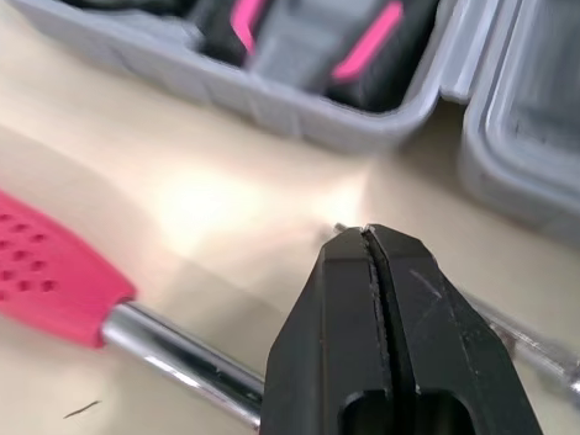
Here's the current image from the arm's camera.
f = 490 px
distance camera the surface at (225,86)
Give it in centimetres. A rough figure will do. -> 11 cm
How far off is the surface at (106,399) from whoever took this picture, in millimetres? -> 104 mm
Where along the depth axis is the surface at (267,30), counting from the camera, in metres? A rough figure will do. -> 0.12 m
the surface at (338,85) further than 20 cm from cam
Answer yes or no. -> no
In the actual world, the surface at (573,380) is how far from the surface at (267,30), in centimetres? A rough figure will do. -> 10 cm
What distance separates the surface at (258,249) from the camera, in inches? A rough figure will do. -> 4 in
